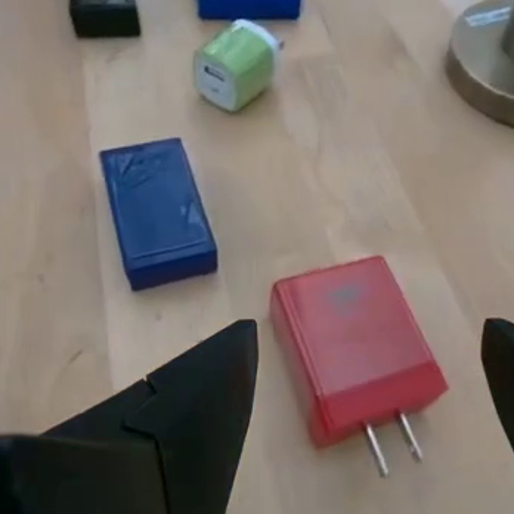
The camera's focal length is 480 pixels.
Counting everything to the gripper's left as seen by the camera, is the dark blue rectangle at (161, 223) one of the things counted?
Yes
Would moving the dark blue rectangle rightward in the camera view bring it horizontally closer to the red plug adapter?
Yes
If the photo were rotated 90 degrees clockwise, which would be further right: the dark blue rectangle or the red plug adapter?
The dark blue rectangle
